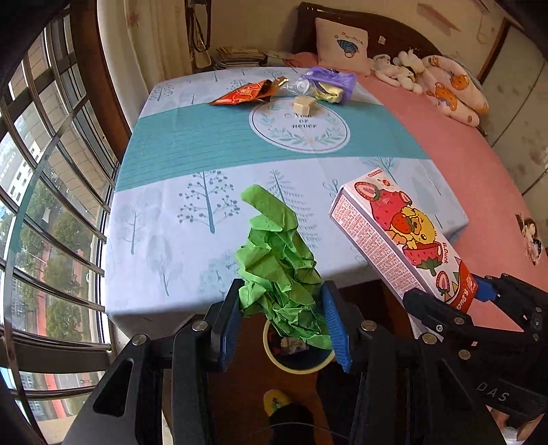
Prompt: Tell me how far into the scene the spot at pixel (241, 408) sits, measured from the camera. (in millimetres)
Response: Around 620 millimeters.

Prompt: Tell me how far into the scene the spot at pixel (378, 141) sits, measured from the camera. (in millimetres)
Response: Around 390 millimeters.

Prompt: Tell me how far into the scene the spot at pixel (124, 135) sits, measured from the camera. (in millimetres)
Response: Around 584 millimeters.

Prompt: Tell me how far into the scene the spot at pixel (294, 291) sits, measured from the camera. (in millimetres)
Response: Around 105 millimeters.

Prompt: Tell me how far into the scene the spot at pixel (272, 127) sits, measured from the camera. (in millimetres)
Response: Around 366 millimeters.

